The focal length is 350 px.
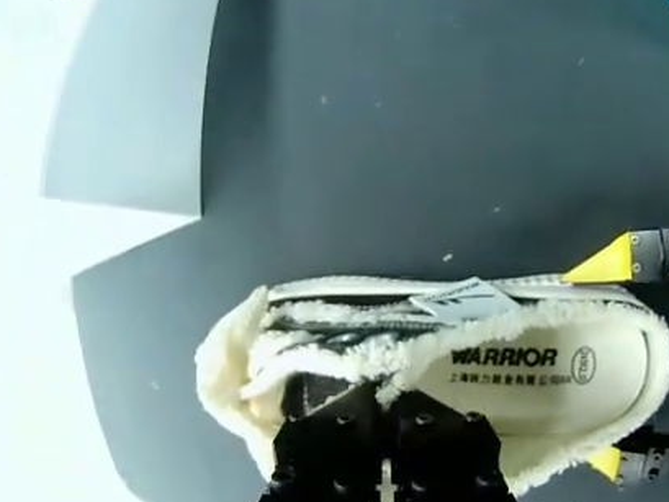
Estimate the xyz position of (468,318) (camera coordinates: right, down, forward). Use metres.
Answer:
(0.050, 0.025, 0.120)

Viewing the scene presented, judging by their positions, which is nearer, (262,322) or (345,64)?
(262,322)

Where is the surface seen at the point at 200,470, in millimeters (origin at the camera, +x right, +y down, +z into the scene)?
(-146, 217, 282)

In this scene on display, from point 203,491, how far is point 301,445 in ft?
1.05

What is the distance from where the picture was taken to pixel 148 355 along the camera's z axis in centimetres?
31.3

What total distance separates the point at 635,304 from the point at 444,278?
0.331 feet

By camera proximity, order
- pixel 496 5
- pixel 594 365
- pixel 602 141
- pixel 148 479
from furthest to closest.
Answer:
pixel 148 479, pixel 496 5, pixel 602 141, pixel 594 365

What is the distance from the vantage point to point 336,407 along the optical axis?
0.09 metres

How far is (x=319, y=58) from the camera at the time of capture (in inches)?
8.82

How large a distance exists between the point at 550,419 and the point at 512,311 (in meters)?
0.07

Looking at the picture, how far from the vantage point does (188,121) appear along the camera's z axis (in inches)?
10.45

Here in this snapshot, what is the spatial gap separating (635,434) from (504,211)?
135 millimetres

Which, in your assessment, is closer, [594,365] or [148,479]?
[594,365]

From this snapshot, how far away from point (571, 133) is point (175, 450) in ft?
1.44

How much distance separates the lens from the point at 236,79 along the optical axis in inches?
10.41

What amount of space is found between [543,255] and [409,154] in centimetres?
9.4

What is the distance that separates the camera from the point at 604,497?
120mm

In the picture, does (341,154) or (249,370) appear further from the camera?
(341,154)

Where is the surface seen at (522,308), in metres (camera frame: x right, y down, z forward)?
(0.068, 0.021, 0.111)

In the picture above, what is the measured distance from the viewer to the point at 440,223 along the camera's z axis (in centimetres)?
18.0

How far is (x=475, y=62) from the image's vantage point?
17.2cm

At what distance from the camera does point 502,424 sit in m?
0.13

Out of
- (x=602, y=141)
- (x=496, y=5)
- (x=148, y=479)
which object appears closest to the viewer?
(x=602, y=141)
